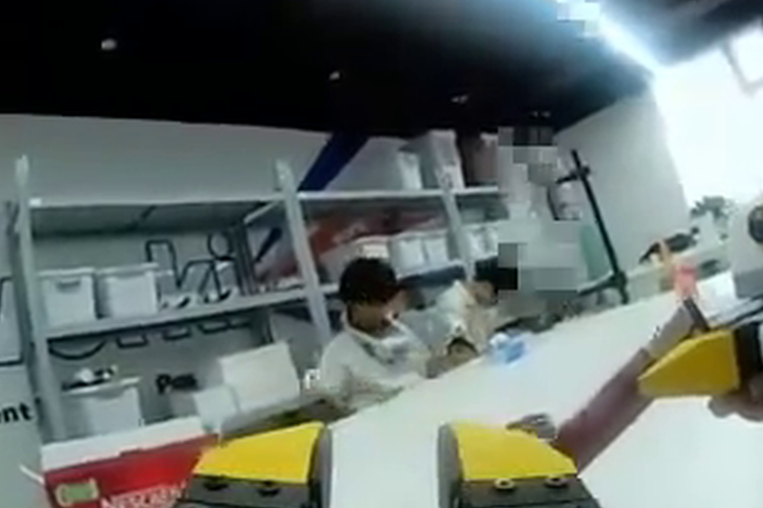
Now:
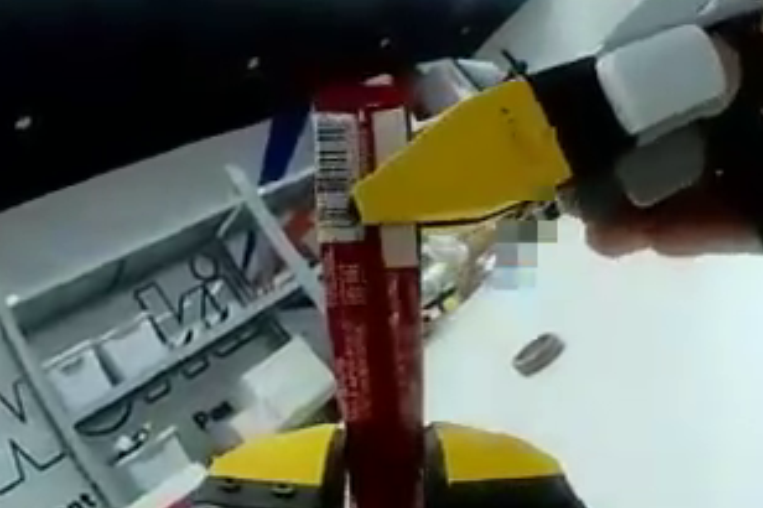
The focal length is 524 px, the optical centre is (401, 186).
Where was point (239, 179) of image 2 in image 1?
[284, 177]
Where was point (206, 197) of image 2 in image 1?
[248, 181]
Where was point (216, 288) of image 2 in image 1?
[223, 268]
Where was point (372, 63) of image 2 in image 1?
[442, 114]
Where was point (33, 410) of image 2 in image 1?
[9, 309]
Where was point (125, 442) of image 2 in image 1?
[86, 374]
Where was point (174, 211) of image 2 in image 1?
[212, 182]
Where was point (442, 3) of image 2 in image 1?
[526, 81]
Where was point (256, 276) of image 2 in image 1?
[264, 272]
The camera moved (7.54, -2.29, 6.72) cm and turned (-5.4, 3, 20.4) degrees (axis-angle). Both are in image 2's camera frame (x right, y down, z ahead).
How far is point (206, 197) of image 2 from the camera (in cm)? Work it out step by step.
Same point in image 1: (248, 181)
Lens distortion: too large to triangulate
Estimated depth: about 342.2 cm
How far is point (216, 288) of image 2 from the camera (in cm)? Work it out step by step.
Same point in image 1: (223, 268)
Lens distortion: too large to triangulate
Estimated depth: about 307.6 cm
